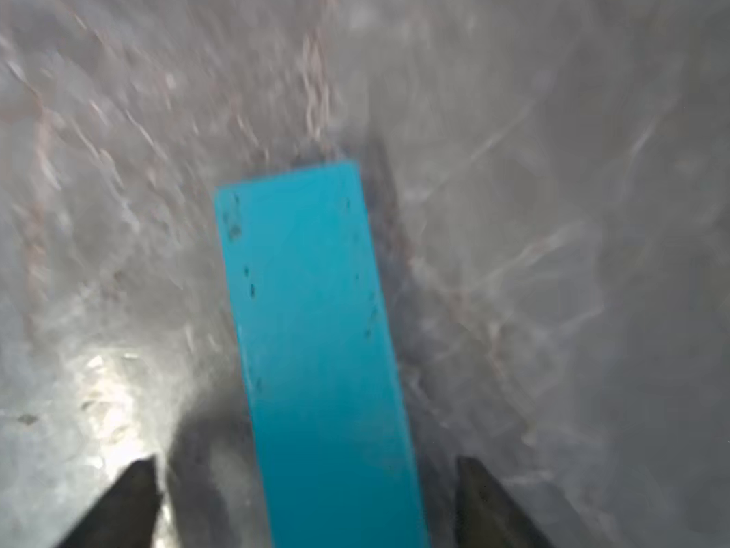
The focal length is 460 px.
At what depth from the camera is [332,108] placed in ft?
0.32

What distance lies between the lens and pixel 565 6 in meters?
0.10

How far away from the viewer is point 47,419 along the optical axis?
0.304 feet

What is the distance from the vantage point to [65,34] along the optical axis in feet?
0.30

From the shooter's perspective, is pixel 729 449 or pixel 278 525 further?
pixel 729 449

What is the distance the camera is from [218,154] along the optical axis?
3.71 inches

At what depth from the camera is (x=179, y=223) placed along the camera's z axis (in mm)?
94

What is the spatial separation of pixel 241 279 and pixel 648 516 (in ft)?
0.30

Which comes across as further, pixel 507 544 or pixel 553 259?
pixel 553 259

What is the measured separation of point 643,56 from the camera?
0.334 ft

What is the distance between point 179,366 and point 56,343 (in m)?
0.03

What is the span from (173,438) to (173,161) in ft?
0.18

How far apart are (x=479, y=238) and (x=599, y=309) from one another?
2.7 cm

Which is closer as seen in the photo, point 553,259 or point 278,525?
point 278,525

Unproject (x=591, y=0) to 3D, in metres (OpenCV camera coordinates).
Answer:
(0.047, -0.054, 0.100)

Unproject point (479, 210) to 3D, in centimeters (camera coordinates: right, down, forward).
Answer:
(2.3, -1.3, 10.0)

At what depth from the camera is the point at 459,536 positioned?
0.329 ft

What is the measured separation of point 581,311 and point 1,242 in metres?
0.12

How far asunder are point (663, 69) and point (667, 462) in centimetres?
7.4

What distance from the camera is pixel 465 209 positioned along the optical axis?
0.10 metres

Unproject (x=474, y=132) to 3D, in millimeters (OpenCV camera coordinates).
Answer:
(22, -28, 99)
